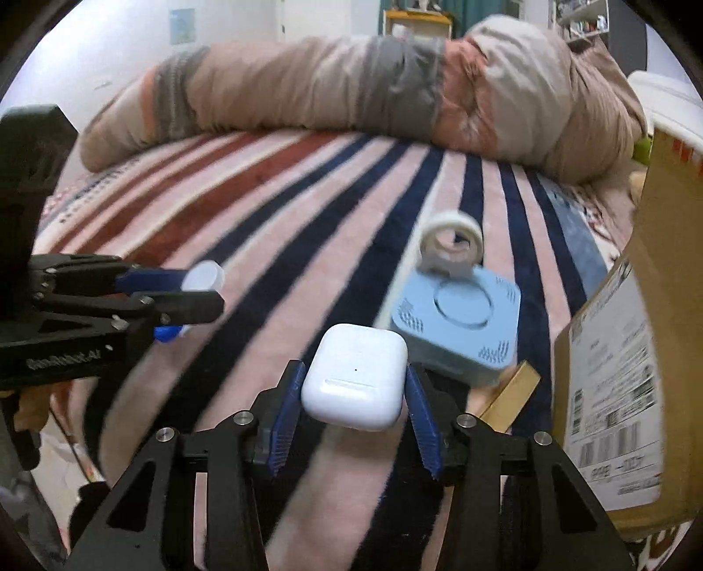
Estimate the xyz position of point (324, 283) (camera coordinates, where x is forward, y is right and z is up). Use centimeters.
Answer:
(20.2, -2.0, 1.3)

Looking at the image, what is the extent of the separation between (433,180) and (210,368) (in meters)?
0.350

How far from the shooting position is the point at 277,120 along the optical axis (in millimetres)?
471

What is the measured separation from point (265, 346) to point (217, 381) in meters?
0.039

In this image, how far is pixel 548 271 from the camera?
22.3 centimetres

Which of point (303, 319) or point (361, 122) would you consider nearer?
point (303, 319)

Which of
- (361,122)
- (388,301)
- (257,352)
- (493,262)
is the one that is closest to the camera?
(257,352)

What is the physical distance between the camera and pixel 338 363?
4.36 inches

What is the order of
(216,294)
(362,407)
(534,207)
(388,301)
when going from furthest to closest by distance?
1. (534,207)
2. (388,301)
3. (216,294)
4. (362,407)

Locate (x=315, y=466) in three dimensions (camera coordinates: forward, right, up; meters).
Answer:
(0.119, -0.018, -0.085)

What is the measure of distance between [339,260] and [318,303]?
0.156 feet

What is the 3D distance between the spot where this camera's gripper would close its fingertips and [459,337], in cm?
6.5

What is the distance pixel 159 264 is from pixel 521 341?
32.0cm

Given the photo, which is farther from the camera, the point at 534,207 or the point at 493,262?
the point at 534,207

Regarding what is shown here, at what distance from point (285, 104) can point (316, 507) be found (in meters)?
0.603

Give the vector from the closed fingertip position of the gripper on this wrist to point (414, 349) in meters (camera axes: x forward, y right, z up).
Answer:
(0.023, 0.036, 0.008)

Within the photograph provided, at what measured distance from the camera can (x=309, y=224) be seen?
25.3 cm

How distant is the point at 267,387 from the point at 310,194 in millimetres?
228

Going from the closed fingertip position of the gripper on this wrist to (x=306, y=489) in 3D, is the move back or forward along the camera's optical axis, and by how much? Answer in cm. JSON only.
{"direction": "back", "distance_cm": 1.9}

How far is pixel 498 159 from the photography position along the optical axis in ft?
1.410

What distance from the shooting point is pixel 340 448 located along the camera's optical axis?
126mm

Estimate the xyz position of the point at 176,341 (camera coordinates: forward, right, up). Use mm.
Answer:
(162, -123, -30)

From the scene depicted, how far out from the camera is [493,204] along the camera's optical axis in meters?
0.306

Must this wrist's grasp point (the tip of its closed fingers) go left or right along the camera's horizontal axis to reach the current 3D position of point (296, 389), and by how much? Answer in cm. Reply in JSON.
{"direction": "left", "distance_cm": 2.2}

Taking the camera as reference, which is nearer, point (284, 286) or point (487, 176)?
point (284, 286)

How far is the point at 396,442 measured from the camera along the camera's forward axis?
0.128 metres

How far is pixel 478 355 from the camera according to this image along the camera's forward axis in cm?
13.7
